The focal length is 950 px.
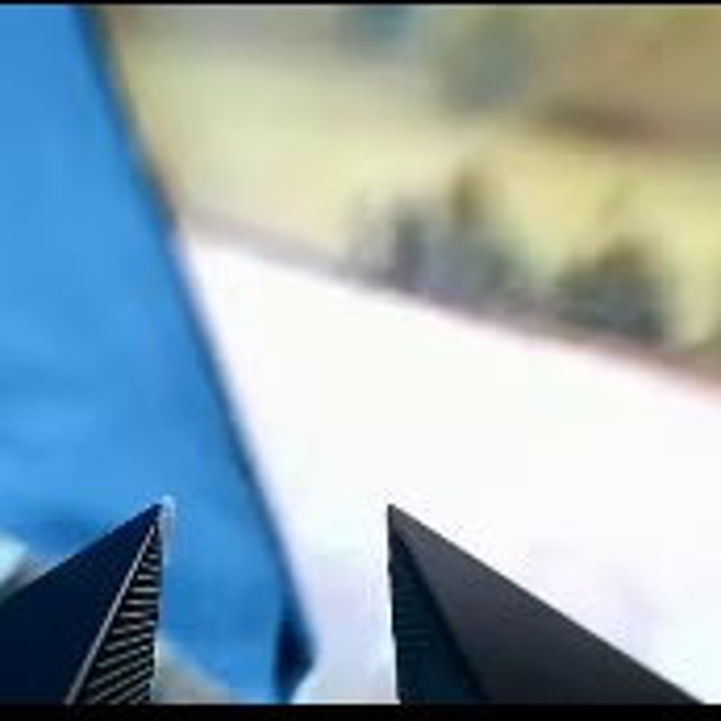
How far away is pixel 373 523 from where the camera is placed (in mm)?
218

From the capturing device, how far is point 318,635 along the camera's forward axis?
269mm

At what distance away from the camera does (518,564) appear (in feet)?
0.649

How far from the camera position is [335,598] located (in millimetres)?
249

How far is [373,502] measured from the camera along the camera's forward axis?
213 millimetres

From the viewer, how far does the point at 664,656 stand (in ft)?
0.624

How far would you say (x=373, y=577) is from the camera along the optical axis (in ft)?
0.762

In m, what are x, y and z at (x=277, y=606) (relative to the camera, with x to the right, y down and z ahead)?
(-0.024, 0.070, 0.268)

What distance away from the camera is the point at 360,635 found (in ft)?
0.835

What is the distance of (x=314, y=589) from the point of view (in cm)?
25.4
